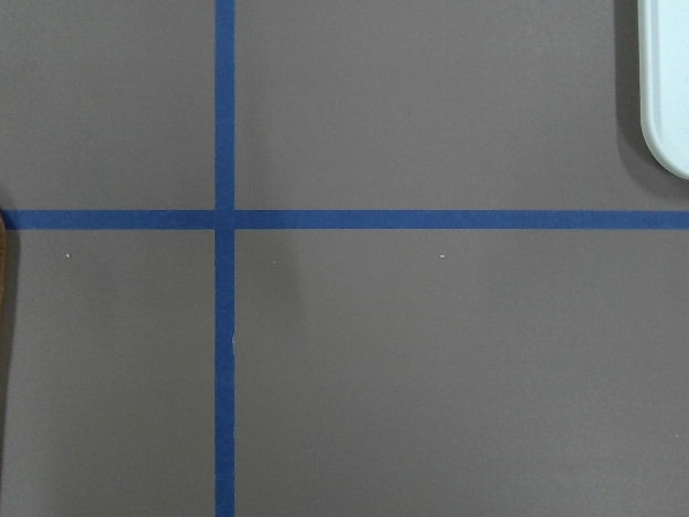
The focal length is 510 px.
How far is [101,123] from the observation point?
0.264 metres

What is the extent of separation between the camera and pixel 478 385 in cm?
26.6

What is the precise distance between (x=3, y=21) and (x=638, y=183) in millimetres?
343

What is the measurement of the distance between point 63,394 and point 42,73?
0.165 m

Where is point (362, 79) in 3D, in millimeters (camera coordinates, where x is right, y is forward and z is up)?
(9, 269, 94)

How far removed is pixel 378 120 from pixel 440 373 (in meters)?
0.136

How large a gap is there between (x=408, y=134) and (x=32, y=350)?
22.2cm

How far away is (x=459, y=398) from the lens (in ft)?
0.872

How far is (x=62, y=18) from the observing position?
264mm

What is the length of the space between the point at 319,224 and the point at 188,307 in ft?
0.261

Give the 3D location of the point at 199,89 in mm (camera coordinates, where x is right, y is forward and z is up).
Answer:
(-75, 266, 87)

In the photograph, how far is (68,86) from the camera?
0.865 feet

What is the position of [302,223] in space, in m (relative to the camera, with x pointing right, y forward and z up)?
(-0.022, 0.266, 0.018)

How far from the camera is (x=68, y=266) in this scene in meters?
0.261

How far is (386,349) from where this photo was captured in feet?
0.871

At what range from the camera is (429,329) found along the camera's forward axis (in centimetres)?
26.6

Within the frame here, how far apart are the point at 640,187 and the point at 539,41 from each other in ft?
0.309

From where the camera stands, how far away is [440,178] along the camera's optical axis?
0.269 m
